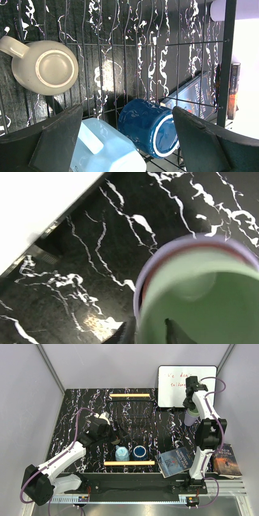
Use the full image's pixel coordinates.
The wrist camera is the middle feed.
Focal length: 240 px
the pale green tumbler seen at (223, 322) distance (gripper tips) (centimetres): 7.7
